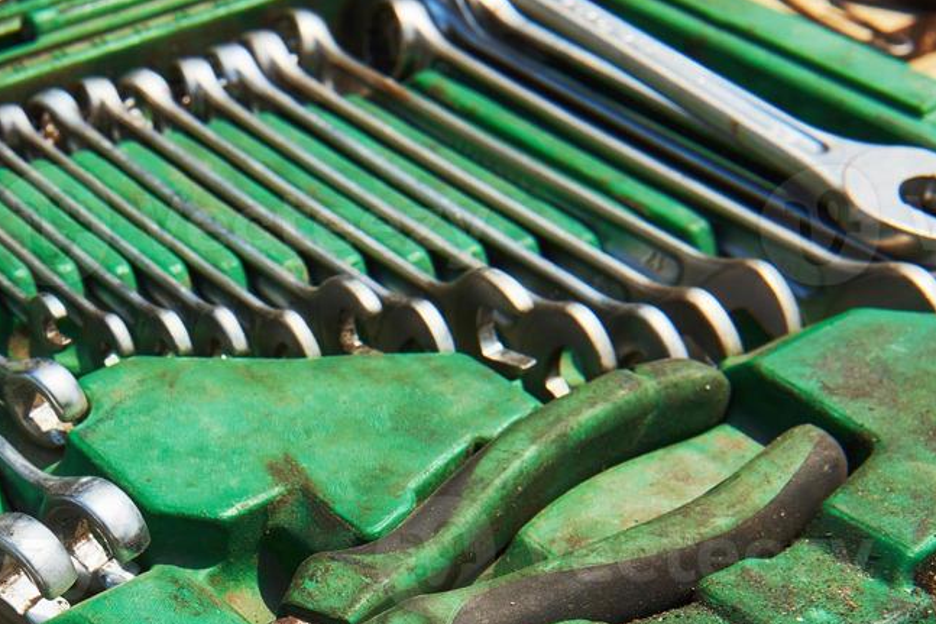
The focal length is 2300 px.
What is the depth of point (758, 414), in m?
0.44
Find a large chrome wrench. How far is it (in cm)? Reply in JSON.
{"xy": [592, 203], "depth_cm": 50.2}
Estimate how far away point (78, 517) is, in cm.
41.7
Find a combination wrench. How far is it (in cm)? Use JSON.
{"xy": [761, 232], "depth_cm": 48.6}
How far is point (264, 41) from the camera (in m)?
0.55
